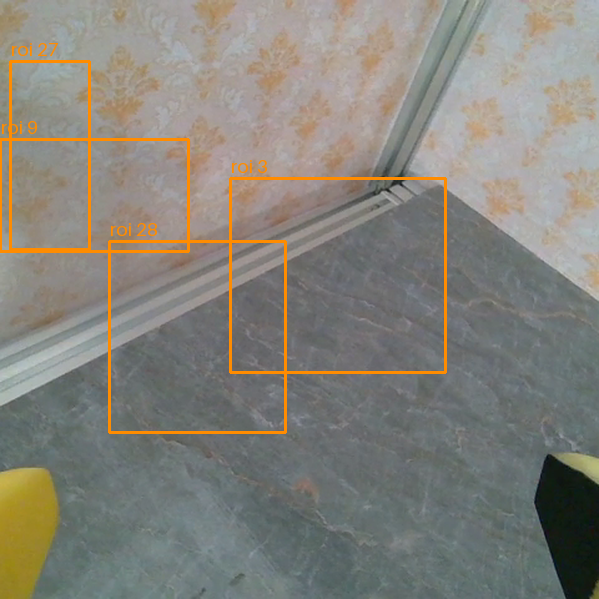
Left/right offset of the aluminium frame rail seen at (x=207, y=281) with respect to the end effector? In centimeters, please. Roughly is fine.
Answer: left: 8 cm
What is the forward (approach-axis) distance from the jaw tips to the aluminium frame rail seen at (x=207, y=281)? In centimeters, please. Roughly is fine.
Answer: 35 cm
